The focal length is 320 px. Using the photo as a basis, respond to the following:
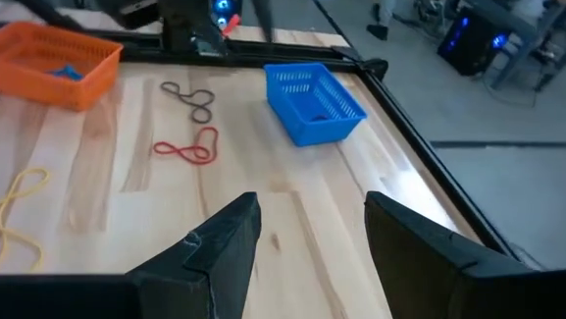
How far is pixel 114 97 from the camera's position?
47.1 centimetres

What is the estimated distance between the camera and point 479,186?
1.847 meters

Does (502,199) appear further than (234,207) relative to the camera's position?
Yes

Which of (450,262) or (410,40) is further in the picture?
(410,40)

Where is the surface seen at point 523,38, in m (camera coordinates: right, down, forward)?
(2.038, -1.022, 2.630)

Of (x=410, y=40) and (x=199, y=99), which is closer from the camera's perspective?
(x=199, y=99)

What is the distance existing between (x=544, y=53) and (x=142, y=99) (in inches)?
146.25

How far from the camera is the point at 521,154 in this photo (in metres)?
2.176

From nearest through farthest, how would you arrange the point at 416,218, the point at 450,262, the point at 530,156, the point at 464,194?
the point at 450,262
the point at 416,218
the point at 464,194
the point at 530,156

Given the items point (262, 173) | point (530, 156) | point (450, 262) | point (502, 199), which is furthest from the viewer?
point (530, 156)

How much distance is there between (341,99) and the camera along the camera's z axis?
0.513 m

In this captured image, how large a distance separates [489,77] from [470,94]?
1.875 feet

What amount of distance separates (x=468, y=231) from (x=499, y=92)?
3.017 metres

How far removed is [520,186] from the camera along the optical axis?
192.2 centimetres

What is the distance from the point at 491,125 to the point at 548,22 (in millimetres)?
1011

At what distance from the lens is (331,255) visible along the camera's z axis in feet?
1.179

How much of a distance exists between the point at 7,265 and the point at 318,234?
29.9 cm

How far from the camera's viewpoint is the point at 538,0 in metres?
2.731

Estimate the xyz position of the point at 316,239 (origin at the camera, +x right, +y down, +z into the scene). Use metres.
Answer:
(0.038, 0.092, 0.369)

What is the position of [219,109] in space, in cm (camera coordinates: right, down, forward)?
(-10.0, -7.8, 50.1)

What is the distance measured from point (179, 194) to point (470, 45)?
3240 millimetres

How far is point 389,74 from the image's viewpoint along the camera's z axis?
262.5 cm

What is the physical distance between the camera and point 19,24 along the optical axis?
453mm
